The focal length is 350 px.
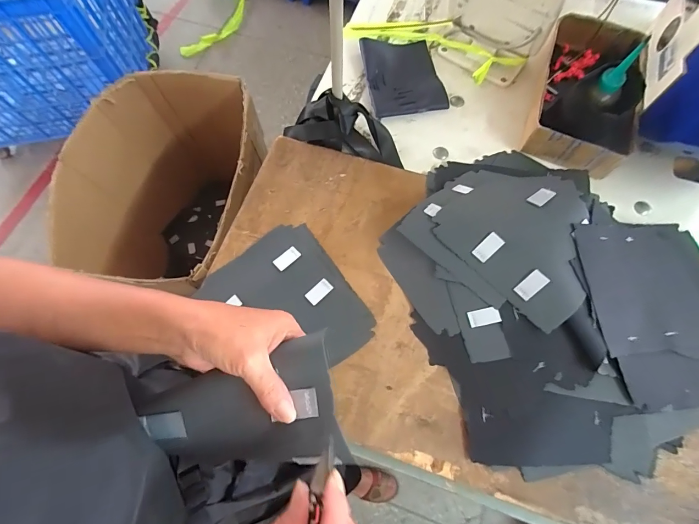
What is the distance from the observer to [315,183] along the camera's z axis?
0.552 m

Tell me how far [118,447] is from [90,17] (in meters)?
1.765

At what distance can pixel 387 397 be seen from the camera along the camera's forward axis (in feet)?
1.435

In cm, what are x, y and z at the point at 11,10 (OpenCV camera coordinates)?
(-109.6, -81.6, 112.8)

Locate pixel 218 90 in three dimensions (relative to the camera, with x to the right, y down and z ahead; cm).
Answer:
(-35.9, -47.1, 95.6)

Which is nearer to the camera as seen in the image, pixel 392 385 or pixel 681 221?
pixel 392 385

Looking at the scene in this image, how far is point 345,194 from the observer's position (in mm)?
539

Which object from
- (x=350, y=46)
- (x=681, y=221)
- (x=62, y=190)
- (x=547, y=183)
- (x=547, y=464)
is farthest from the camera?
(x=62, y=190)

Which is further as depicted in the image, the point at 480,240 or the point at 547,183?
the point at 547,183

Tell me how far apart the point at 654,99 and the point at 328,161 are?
493 millimetres

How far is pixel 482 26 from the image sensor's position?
609 mm

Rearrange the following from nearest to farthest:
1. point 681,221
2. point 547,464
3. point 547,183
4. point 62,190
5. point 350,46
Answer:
point 547,464, point 547,183, point 681,221, point 350,46, point 62,190

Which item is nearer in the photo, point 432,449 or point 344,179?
point 432,449

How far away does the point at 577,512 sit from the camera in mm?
398

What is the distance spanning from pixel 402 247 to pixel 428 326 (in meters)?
0.111

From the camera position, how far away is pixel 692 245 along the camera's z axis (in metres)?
0.524

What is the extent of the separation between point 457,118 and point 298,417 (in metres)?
0.556

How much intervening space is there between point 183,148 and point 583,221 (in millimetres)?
1153

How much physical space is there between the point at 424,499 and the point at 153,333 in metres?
1.136

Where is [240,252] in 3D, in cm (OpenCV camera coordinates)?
(-16.0, -1.4, 51.2)

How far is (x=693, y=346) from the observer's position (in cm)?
45.6

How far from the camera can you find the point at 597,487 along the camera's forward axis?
0.404 metres

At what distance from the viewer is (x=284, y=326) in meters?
0.266
